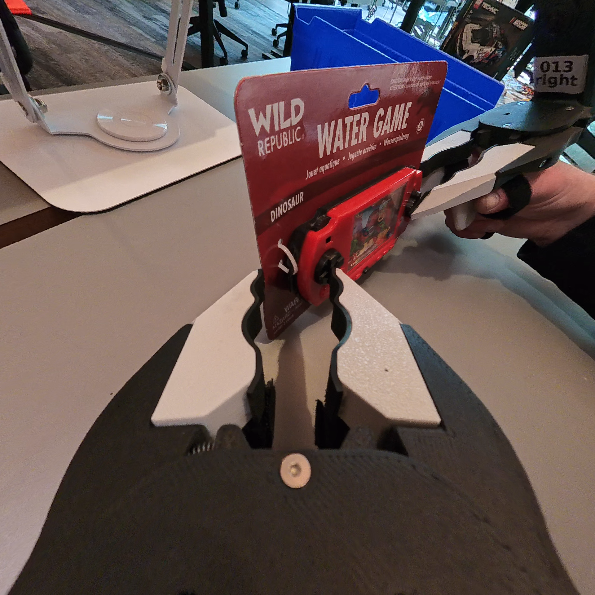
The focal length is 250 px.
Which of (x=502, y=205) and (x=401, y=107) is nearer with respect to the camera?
(x=401, y=107)

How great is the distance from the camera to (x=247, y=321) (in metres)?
0.10

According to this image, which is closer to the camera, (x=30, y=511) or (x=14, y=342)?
(x=30, y=511)

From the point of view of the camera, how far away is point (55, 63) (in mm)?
1598

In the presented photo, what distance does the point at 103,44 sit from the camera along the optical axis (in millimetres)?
1885

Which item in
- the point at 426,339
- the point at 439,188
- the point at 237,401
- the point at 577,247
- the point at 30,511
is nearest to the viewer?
the point at 237,401

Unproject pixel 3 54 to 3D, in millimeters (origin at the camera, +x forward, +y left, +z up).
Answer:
(171, 201, 167)

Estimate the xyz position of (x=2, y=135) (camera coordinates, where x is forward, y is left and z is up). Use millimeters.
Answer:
(213, 252, 139)

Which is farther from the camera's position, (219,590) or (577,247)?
(577,247)

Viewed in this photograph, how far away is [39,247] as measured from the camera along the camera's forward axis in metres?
0.17

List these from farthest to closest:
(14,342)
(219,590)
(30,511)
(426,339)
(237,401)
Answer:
(426,339), (14,342), (30,511), (237,401), (219,590)

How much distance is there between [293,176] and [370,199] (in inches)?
2.32

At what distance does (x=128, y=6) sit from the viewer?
7.814 ft

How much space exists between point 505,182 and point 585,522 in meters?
0.25

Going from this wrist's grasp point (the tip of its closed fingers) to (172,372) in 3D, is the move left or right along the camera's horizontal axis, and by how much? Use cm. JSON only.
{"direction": "left", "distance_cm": 3.7}

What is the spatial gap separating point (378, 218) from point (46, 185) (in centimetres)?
26.0

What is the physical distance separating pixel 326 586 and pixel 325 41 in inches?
18.44

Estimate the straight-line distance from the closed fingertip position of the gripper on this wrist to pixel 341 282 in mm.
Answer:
39

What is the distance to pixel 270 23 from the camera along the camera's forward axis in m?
3.12

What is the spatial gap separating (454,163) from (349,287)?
0.719 ft

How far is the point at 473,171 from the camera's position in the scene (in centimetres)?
19.9

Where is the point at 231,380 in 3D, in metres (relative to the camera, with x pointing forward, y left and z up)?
(0.072, 0.019, -0.024)

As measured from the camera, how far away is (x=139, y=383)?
7.1cm

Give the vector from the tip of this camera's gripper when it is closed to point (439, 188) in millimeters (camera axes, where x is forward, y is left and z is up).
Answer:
(49, -114, 72)

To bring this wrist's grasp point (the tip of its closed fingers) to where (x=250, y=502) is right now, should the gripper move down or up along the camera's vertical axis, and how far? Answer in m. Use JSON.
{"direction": "down", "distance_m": 0.052}

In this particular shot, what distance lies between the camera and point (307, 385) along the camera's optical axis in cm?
17.5

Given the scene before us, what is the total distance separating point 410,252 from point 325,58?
11.31 inches
